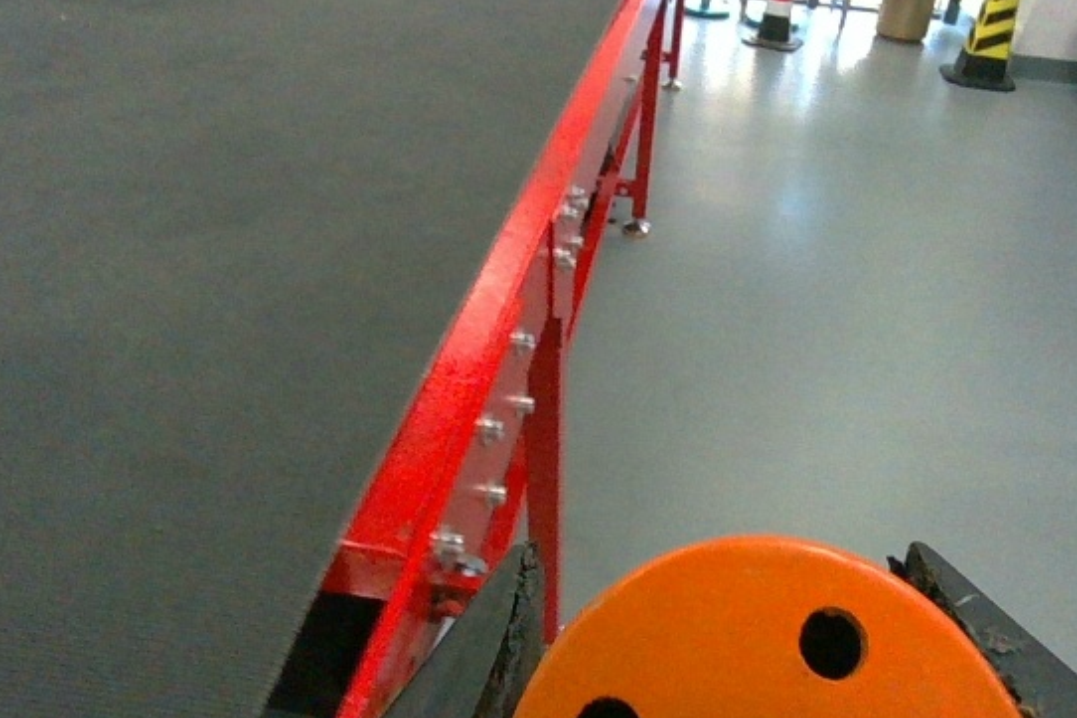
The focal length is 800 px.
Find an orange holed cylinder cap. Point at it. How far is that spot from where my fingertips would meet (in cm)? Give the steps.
Where the fingertips would meet: at (703, 527), depth ≈ 10.1 cm
Orange holed cylinder cap: at (750, 673), depth ≈ 6.7 cm
Forward = object depth - fingertip depth = 6.7 - 10.1 = -3.4 cm
Right of the fingertips ≈ 0.1 cm
Down from the fingertips ≈ 0.5 cm
Distance = √(forward² + right² + down²) = √((-3.4)² + 0.1² + 0.5²) = 3.4 cm
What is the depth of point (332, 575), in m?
0.357
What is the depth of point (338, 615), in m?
0.360
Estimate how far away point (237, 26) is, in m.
1.016
